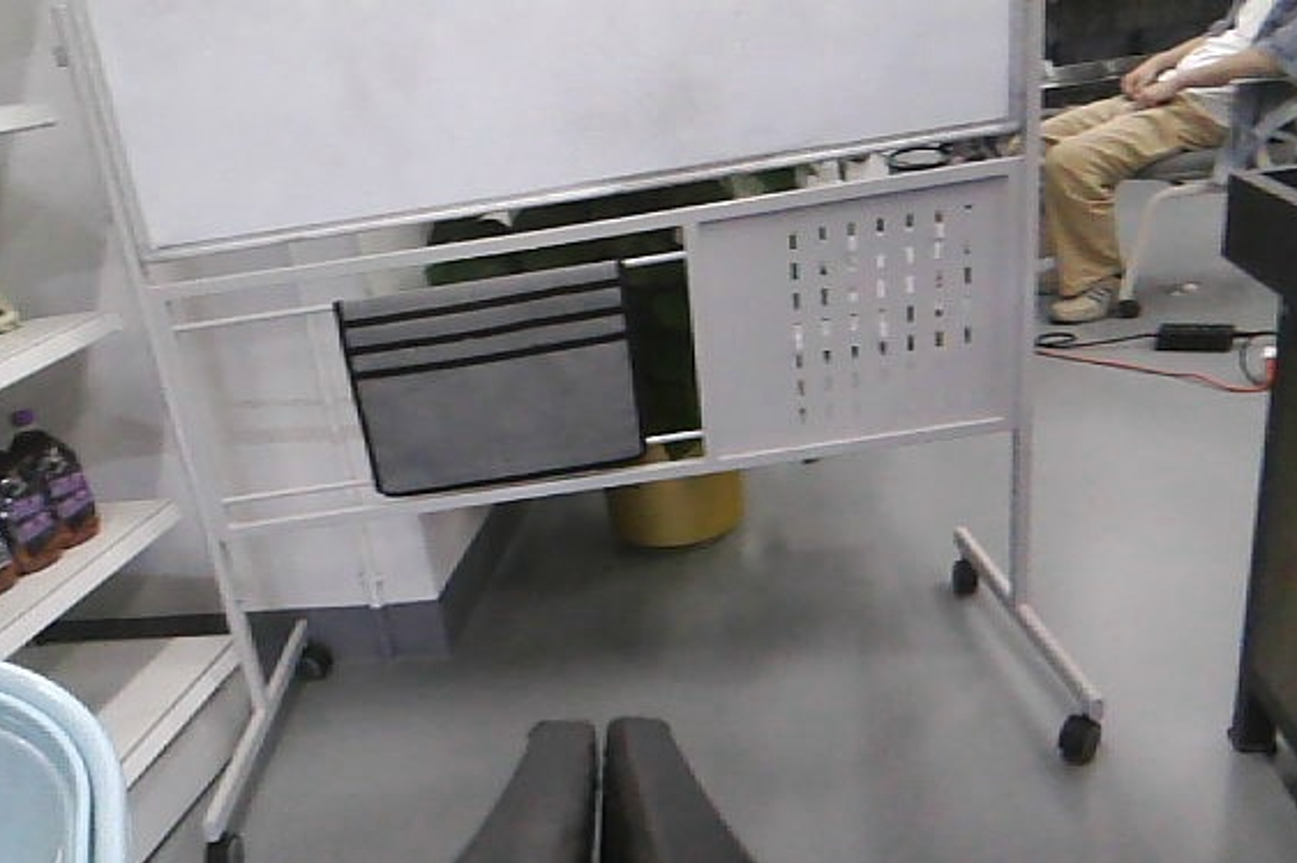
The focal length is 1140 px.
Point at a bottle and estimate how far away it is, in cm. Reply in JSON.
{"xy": [40, 455], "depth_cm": 162.1}
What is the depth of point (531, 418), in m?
1.46
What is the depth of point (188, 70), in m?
1.46
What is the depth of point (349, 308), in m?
1.43
